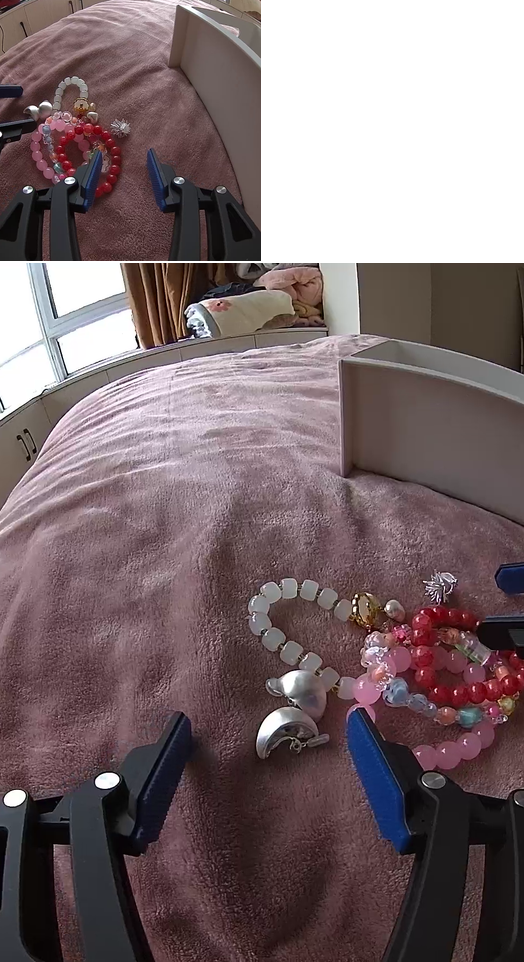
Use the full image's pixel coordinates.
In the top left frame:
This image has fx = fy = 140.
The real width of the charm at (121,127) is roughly 1.9 cm.
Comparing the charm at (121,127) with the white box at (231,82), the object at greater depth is the charm.
